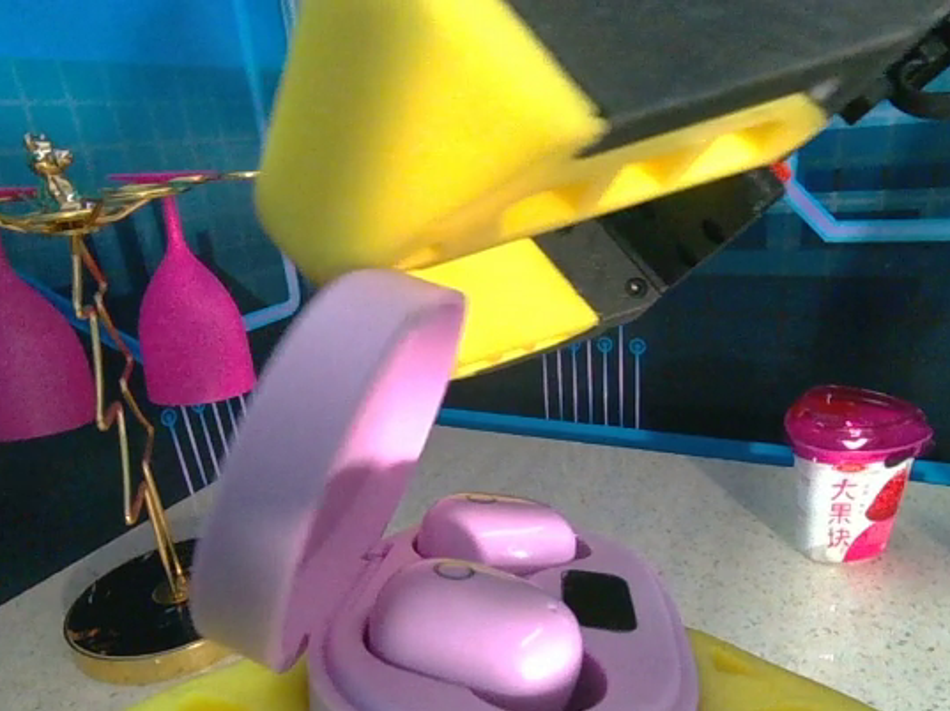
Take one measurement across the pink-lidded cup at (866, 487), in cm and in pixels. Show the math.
Real size: about 12.4 cm
Edge pixels: (852, 388), (876, 556)
Size in the image = sqrt((876 - 852)^2 + (556 - 388)^2) = 170 px
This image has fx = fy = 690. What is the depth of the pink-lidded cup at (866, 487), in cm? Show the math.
Distance from the camera = focal length * real size / size in the image = 690 * 12.4 / 170 = 50.3 cm
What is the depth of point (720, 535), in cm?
55.0
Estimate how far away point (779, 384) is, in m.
0.68
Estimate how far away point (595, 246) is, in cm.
18.1
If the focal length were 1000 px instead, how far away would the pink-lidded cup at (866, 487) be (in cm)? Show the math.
Distance from the camera = focal length * real size / size in the image = 1000 * 12.4 / 170 = 72.9 cm
